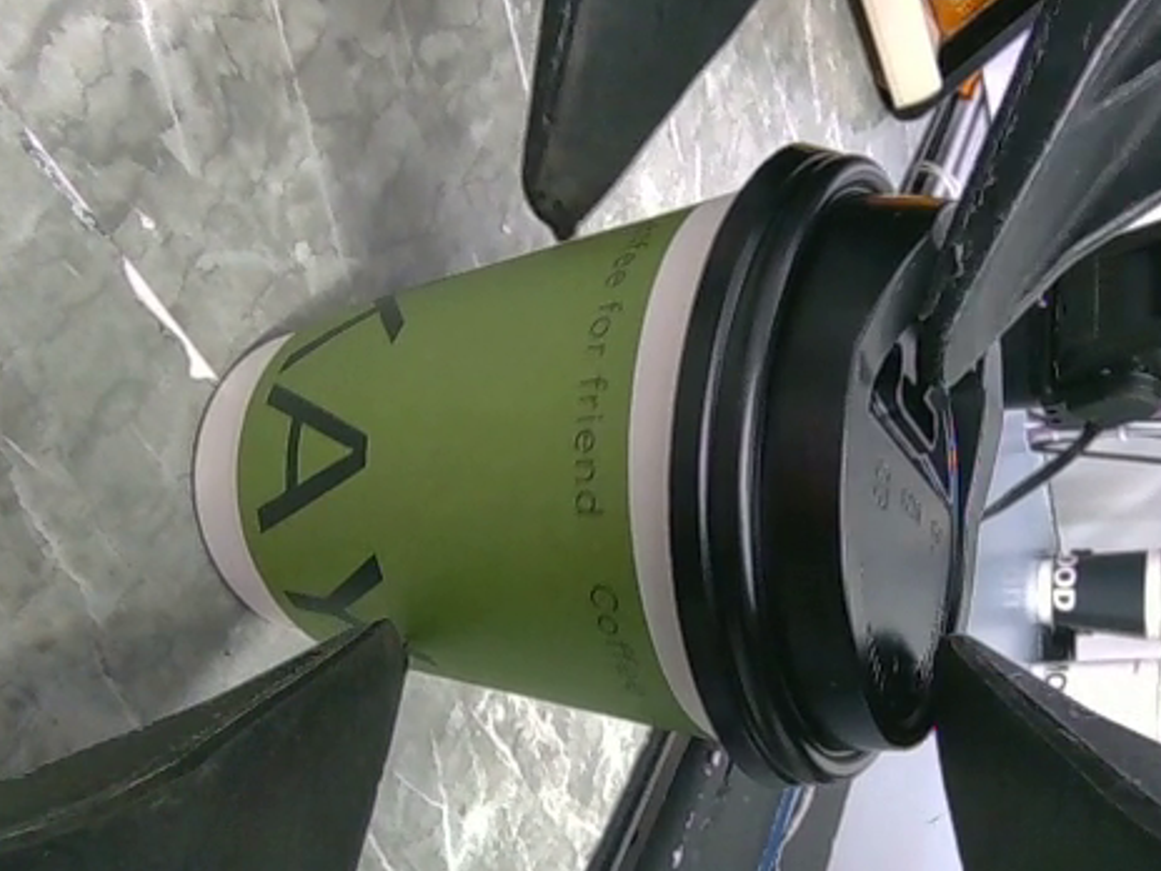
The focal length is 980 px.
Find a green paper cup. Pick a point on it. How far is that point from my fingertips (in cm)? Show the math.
Where the fingertips would meet: at (660, 653), depth ≈ 14.9 cm
Green paper cup: at (499, 461), depth ≈ 12.8 cm
Forward = object depth - fingertip depth = 12.8 - 14.9 = -2.1 cm
Right of the fingertips ≈ -2.0 cm
Down from the fingertips ≈ -2.7 cm
Distance = √(forward² + right² + down²) = √((-2.1)² + (-2.0)² + (-2.7)²) = 4.0 cm
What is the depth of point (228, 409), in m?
0.17
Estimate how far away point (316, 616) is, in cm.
16.4
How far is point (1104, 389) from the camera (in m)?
0.47
